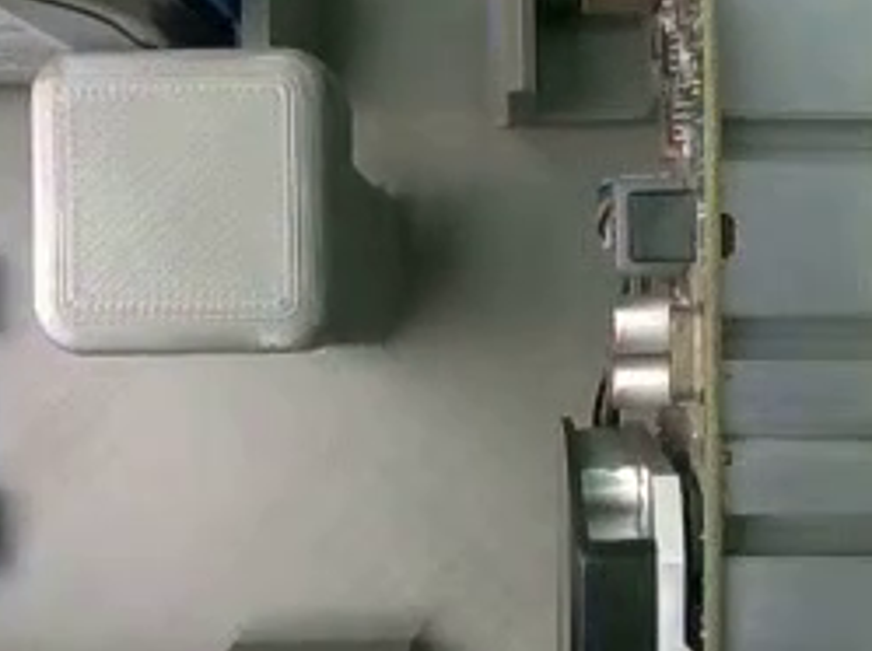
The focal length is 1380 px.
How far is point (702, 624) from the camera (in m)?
0.142
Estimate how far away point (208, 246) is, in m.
0.129
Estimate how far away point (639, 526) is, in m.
0.146
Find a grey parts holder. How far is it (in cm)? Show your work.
Pixel: (208, 218)
Edge pixels: (210, 55), (218, 353)
Apparent size = √((218 − 210)² + (353 − 55)²) = 298 px
Real size ≈ 2.8 cm
Depth = focal length × real size / apparent size = 1380 × 2.8 / 298 = 13.0 cm
